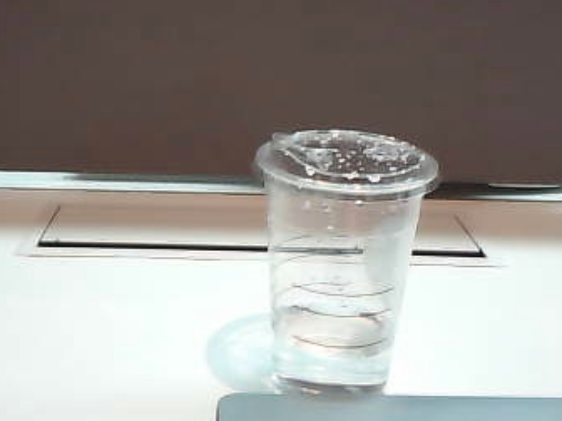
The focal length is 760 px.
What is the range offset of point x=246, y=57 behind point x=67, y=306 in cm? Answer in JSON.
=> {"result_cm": 16.5}
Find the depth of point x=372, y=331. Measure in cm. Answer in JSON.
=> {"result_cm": 40.7}
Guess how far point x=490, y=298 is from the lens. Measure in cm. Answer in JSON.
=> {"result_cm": 57.6}
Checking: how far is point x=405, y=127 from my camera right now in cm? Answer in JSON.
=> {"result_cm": 72.8}
